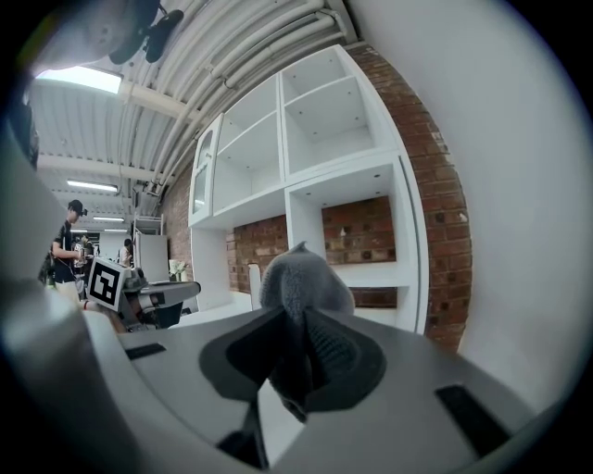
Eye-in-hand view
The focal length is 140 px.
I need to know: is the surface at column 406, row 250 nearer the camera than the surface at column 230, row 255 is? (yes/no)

yes

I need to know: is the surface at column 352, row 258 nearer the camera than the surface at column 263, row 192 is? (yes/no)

no

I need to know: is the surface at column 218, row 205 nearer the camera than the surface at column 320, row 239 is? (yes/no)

no

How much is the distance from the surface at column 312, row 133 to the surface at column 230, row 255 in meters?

0.967 m

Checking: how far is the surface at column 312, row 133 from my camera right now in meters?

0.543 m

